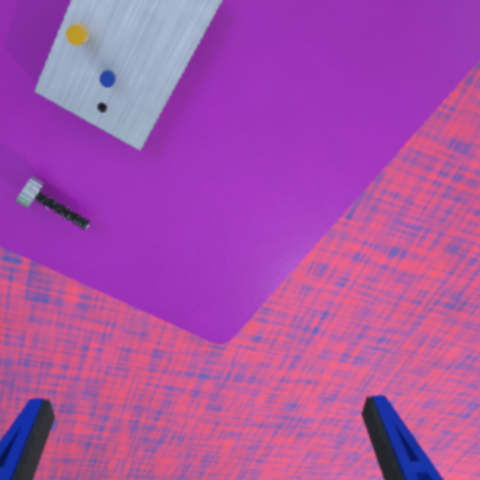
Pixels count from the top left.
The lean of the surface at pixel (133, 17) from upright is 90 degrees.
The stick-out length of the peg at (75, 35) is 1.4 cm.
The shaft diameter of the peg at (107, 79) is 0.8 cm.
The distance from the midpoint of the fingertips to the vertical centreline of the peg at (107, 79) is 7.2 cm.
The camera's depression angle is 60 degrees.
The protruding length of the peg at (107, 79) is 0.7 cm.
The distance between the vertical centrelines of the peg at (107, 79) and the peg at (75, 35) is 2.4 cm.
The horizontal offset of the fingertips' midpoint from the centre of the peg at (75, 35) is 9.6 cm.
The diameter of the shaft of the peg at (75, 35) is 0.9 cm.
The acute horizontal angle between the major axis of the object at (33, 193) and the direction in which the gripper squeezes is 39 degrees.
